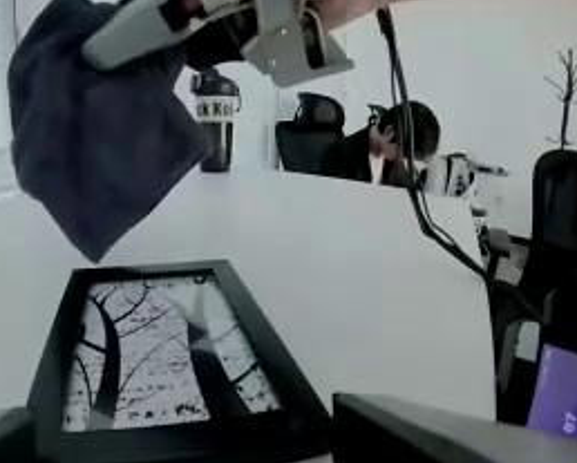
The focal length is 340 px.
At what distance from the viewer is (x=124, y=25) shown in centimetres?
16.6

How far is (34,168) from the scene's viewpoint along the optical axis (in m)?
0.17

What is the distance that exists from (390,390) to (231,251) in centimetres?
18.4

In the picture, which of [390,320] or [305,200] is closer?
[390,320]

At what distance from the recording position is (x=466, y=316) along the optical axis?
23.9 cm

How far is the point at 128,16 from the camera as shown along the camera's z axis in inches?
6.43

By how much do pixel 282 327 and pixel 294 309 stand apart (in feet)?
0.07

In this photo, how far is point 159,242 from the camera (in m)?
0.30

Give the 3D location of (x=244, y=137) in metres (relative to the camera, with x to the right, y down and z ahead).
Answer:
(-0.136, -0.317, 1.120)

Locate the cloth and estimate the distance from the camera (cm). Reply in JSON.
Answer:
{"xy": [99, 137], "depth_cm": 18.9}

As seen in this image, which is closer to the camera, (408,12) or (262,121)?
(262,121)

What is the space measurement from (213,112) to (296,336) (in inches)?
20.85

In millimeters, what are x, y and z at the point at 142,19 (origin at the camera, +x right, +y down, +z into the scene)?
(-77, -126, 165)

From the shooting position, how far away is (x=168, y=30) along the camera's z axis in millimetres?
174

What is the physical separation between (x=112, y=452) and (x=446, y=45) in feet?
9.42

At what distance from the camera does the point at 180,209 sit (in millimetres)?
420

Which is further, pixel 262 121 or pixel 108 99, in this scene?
pixel 262 121

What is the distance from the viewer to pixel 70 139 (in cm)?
18.2
